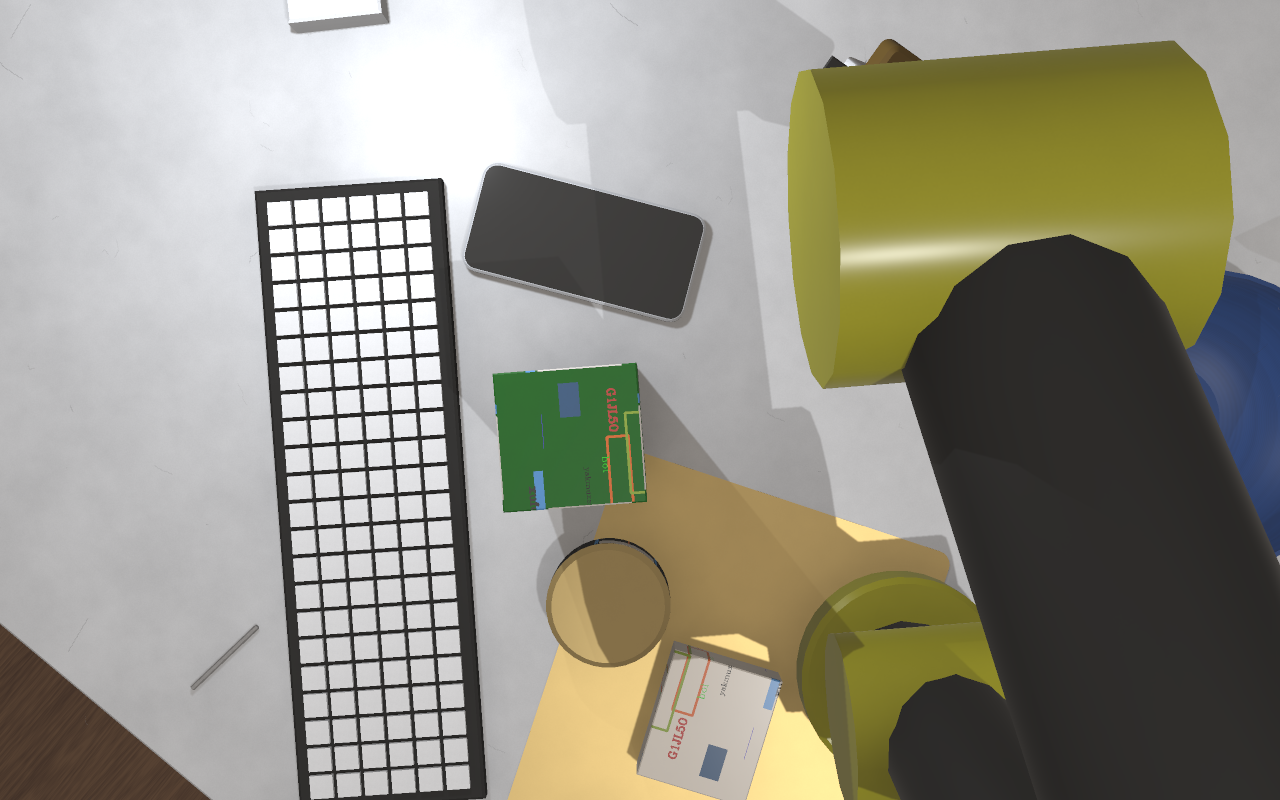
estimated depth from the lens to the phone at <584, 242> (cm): 80.4
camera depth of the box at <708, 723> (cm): 78.8
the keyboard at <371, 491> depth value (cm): 79.8
